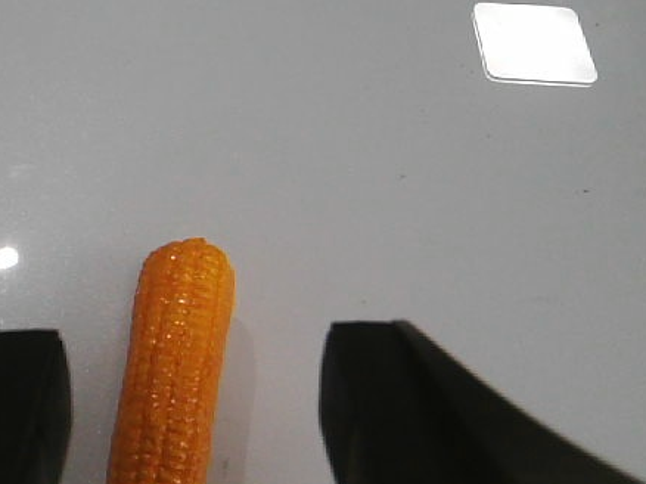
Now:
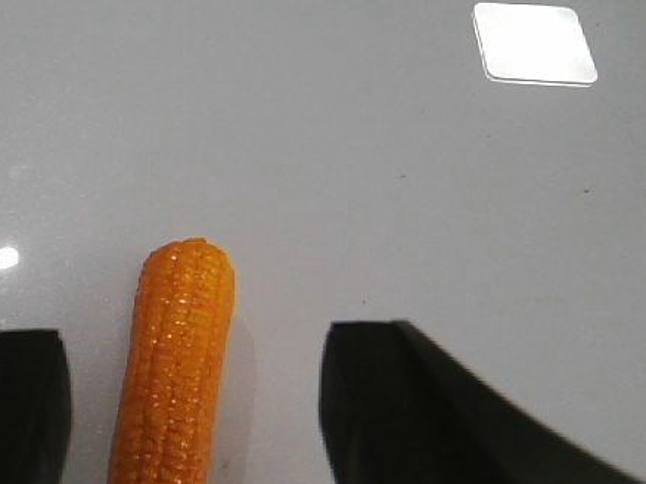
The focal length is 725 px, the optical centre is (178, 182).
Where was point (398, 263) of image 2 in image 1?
[398, 263]
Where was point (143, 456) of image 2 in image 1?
[143, 456]
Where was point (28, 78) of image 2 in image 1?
[28, 79]
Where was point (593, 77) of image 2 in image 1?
[593, 77]
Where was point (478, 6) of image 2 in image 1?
[478, 6]
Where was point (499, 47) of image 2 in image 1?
[498, 48]
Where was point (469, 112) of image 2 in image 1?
[469, 112]
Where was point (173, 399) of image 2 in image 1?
[172, 399]
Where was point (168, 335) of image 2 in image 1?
[168, 335]
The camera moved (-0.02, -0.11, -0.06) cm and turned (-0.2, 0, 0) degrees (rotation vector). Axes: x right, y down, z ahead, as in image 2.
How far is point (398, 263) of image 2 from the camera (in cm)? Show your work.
In image 1: (398, 263)
Lens distortion: small
Corrected for the turn = (398, 263) rotated by (0.2, 0, 0) degrees = (398, 260)
Parallax in y = 260 - 263 = -3 px, too small to triangulate
Estimated depth ≈ 37.5 cm
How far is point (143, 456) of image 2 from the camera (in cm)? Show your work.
In image 1: (143, 456)
Lens distortion: small
Corrected for the turn = (143, 456) rotated by (0.2, 0, 0) degrees = (143, 453)
Parallax in y = 453 - 456 = -3 px, too small to triangulate
Estimated depth ≈ 28.0 cm
